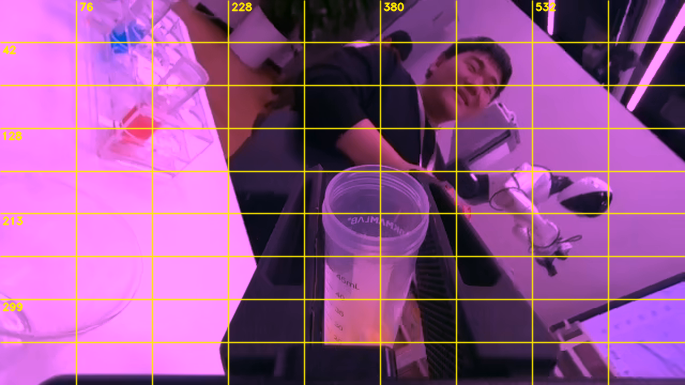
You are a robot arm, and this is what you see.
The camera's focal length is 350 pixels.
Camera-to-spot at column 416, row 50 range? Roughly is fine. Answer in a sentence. In this image, the depth of the spot at column 416, row 50 is roughly 3.4 meters.
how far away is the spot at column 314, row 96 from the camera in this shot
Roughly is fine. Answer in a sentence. Measured from the camera, the spot at column 314, row 96 is 0.7 meters away.
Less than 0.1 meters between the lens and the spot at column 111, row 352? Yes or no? No
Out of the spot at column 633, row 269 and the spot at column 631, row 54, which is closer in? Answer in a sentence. Of the spot at column 631, row 54 and the spot at column 633, row 269, the one nearer the lens is the spot at column 633, row 269.
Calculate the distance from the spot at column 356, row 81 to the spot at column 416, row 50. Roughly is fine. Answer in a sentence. A string stretched from the spot at column 356, row 81 to the spot at column 416, row 50 would measure 3.0 meters.
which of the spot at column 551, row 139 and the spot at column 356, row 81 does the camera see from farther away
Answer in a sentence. Between the spot at column 551, row 139 and the spot at column 356, row 81, the greater distance from the camera belongs to the spot at column 551, row 139.
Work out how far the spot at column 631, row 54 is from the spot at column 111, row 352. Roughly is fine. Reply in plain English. Straight-line distance, the spot at column 631, row 54 to the spot at column 111, row 352: 5.5 meters.
